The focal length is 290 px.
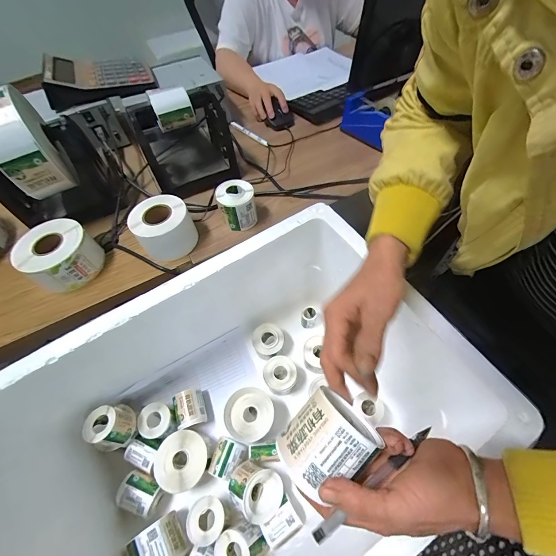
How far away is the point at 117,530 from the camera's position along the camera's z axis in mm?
462

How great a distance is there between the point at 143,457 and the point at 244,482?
18.5 centimetres

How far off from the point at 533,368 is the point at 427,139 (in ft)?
1.26

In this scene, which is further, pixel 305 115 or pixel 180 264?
pixel 305 115

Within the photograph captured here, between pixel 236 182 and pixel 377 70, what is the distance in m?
0.58

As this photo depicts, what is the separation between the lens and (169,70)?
571 mm

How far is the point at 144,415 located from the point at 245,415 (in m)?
0.19

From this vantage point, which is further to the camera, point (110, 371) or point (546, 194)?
point (110, 371)

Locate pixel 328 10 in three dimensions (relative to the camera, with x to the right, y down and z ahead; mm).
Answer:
(141, -741, 791)

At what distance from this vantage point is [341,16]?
812 mm

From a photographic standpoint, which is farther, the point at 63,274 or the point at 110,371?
the point at 110,371

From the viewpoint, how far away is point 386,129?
0.34 metres

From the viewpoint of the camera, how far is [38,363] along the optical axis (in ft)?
1.16

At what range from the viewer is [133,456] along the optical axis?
0.50 meters

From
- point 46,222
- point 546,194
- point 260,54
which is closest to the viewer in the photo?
point 546,194

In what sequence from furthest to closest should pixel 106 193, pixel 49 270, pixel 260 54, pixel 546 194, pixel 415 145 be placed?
pixel 260 54 > pixel 106 193 > pixel 49 270 > pixel 415 145 > pixel 546 194

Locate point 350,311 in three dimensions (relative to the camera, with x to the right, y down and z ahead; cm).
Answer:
(6.5, 3.0, 25.3)

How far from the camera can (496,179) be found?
21.9 centimetres

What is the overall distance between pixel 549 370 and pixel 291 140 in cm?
60.0

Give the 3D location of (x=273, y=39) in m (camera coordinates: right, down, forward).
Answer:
(-0.011, -0.641, 0.767)

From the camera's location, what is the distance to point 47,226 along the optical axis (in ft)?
1.39

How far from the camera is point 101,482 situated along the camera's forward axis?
486mm

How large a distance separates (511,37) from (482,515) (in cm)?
28.3
